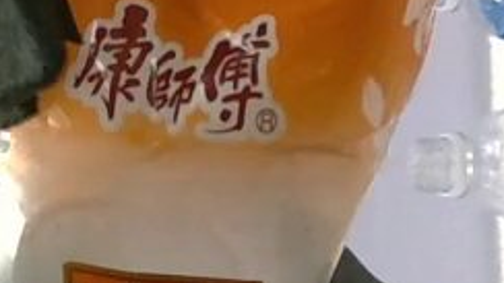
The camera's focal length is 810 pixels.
Q: To drag the white cap seen at (x=441, y=158) toward the centre of the photo, which way should it be pulled, right or left?
A: left
B: right
A: A: left
Q: Between saying the white cap seen at (x=441, y=158) is on the photo's right and saying it is on the photo's left, which is accurate, the first or the second?
A: the second
B: the first
A: B: the first
